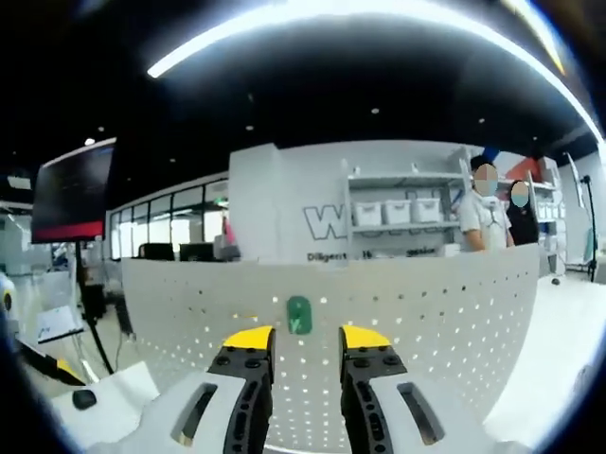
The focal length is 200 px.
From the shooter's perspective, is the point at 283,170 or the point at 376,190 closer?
the point at 376,190

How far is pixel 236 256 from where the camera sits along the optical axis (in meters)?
2.680

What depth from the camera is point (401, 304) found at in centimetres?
17.7

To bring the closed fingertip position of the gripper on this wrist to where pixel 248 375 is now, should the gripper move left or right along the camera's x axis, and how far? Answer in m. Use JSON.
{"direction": "left", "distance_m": 0.032}

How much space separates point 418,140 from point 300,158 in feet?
6.137

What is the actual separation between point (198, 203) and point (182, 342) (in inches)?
163.49

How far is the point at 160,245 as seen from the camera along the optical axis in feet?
7.823

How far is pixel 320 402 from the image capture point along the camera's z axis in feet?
0.625

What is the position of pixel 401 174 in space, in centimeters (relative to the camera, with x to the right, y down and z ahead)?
(103.7, -65.9, 197.5)

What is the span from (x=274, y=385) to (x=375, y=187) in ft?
8.240

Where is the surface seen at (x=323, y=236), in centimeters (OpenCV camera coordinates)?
(22.6, 3.8, 274.8)

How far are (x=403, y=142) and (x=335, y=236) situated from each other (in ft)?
5.814

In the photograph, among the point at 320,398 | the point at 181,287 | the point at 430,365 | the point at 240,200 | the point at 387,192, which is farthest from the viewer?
the point at 240,200

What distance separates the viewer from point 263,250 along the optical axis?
106.67 inches

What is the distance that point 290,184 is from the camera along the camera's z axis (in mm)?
2870

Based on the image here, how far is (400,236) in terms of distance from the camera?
240.7 centimetres

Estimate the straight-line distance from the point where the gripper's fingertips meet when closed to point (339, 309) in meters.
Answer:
0.068

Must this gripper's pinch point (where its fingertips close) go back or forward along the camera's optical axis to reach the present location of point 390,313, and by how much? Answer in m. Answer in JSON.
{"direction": "forward", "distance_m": 0.051}

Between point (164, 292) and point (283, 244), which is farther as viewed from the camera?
point (283, 244)

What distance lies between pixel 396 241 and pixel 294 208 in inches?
58.20

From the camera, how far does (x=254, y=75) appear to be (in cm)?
158.9

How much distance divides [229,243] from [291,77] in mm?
2265

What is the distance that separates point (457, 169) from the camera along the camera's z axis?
205.1cm

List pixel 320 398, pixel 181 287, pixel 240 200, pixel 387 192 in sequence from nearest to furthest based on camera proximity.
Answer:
pixel 320 398
pixel 181 287
pixel 387 192
pixel 240 200

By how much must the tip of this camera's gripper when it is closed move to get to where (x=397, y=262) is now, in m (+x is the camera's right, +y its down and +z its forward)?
(0.076, -0.028, 0.052)

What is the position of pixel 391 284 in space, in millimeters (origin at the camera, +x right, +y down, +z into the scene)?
(83, 49, 180)

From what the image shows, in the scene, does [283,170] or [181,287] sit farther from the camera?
[283,170]
